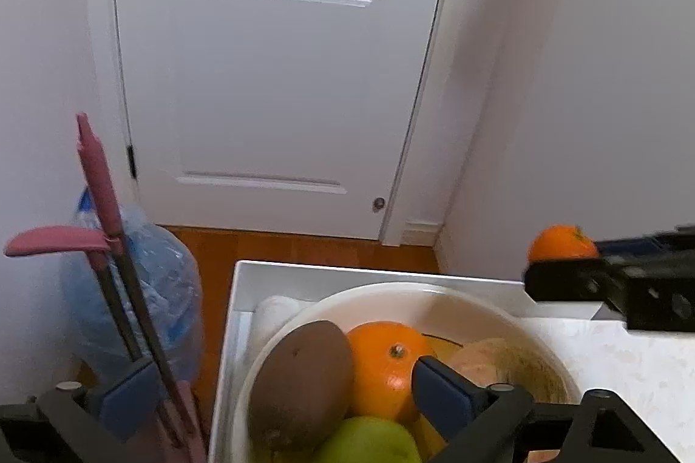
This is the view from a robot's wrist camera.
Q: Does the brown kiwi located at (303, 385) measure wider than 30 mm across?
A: Yes.
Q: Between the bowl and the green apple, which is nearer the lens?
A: green apple
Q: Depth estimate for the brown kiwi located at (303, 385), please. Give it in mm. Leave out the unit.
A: 186
